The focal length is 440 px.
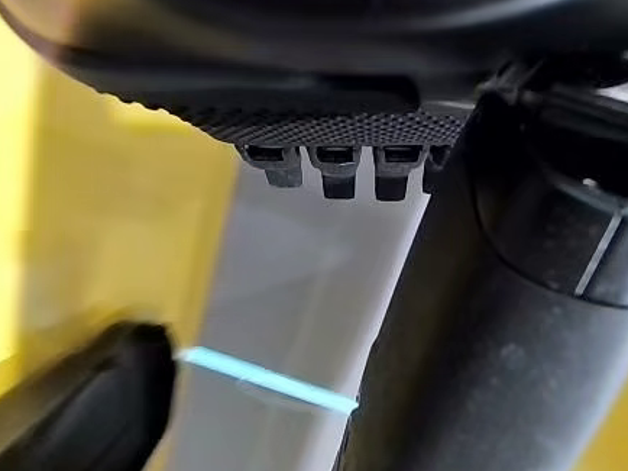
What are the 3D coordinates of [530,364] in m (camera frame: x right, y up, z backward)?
(0.029, -0.018, -0.057)

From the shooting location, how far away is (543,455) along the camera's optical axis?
6.3cm

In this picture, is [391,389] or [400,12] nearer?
[400,12]

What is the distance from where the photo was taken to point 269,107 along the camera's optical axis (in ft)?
0.237

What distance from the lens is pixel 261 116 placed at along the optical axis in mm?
89

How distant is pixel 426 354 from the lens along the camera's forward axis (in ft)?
0.212

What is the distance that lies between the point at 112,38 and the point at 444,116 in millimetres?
51

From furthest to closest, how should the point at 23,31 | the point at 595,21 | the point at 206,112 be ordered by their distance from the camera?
the point at 206,112 > the point at 23,31 > the point at 595,21

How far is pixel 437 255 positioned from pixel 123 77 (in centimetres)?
5.1

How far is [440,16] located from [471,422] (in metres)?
0.056

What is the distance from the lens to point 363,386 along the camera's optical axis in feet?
0.275

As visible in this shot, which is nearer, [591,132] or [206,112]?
[591,132]

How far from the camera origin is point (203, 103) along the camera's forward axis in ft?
0.241

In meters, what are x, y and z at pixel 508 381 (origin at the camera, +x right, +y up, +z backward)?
(0.027, -0.021, -0.059)

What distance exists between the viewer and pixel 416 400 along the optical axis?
68 millimetres

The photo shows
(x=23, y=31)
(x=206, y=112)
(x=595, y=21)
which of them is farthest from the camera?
(x=206, y=112)

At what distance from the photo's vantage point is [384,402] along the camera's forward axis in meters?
0.075

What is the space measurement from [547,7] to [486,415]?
5.5 centimetres

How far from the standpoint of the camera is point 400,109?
0.216 feet

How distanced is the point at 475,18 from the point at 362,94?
0.83 inches

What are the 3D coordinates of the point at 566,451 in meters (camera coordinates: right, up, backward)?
(0.038, -0.033, -0.063)

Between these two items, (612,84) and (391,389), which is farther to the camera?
(391,389)
